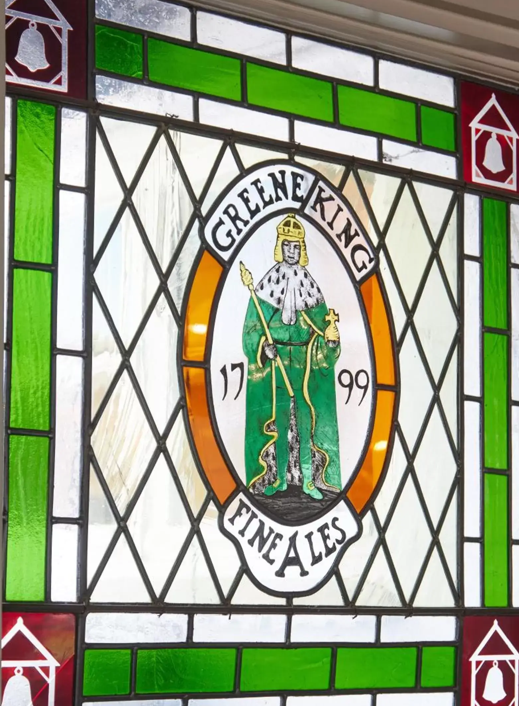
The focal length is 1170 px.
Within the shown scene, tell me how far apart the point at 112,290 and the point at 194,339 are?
133 mm

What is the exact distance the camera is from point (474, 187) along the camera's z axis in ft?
5.96

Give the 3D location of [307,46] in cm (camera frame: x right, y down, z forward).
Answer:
(7, -45, 170)

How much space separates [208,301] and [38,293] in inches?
9.6

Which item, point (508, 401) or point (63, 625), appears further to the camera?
point (508, 401)

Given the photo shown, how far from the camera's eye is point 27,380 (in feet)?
4.66

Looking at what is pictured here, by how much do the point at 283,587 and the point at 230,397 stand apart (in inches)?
10.5

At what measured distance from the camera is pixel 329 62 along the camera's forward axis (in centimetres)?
171

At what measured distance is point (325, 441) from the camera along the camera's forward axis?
1642 mm

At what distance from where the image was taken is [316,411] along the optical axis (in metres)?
1.64

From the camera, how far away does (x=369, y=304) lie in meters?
1.70

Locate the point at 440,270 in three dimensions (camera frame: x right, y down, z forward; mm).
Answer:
(275, -125, 1771)

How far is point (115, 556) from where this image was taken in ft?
4.77

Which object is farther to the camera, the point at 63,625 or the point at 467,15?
the point at 467,15

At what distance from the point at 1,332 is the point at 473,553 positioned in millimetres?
793

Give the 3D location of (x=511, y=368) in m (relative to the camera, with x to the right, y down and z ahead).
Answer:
(0.40, 0.02, 1.82)

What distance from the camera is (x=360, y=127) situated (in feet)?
5.66

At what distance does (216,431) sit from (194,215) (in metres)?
0.29

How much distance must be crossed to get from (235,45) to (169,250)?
32 cm

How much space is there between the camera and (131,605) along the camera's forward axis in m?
1.46
